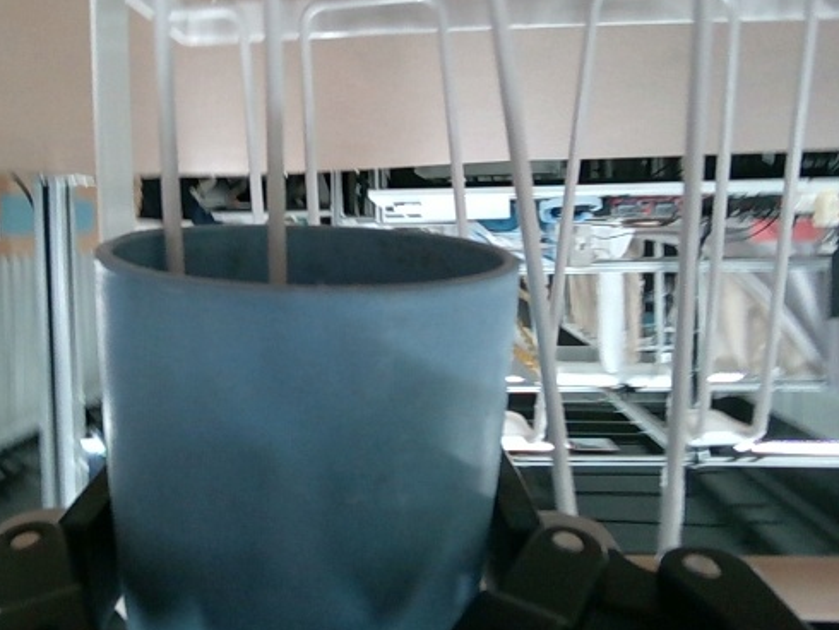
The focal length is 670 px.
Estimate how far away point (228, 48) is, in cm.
29.8
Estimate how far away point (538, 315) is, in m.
0.187
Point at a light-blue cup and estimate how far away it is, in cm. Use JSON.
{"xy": [305, 427], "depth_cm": 8.6}
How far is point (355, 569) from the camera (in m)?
0.093
